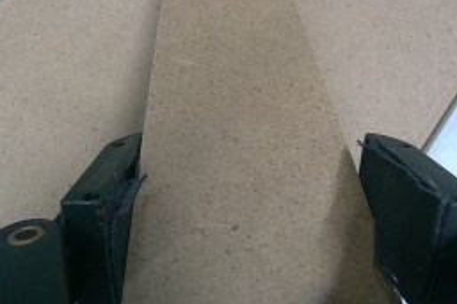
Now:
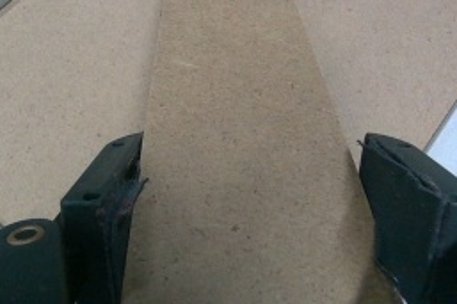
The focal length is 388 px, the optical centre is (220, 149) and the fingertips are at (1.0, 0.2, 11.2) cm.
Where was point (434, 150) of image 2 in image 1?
[439, 143]
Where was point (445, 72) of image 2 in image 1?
[445, 68]
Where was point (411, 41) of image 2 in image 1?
[411, 38]
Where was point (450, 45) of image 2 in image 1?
[450, 41]
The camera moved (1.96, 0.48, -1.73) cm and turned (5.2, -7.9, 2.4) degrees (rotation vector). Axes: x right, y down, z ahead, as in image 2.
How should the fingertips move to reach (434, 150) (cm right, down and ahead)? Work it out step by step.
In image 1: (439, 143)
Lens distortion: small
With the camera's turn undone = (439, 143) rotated by (-5.2, 7.9, -2.4) degrees = (517, 168)
Shift in x = 517 - 434 = 83 px
Pixels from centre = 517 - 220 = 297 px
Depth = (focal length * move right - pixels from centre * move ahead) / shift = (388 * 1.96 - 297 * (-1.73)) / 83 = (760.48 - (-513.81)) / 83 = 1274.29 / 83 = 15.4 cm
Right of the camera = (x - centre x) * depth / focal length = (434 - 220) * 15.4 / 388 = 8.5 cm
Down from the camera = (y - centre y) * depth / focal length = (150 - 149) * 15.4 / 388 = 0.0 cm
Offset = (right, down, depth) - fingertips = (8.5, 0.0, 15.4) - (1.0, 0.2, 11.2) = (7.5, -0.2, 4.2) cm
Between the fingers? no
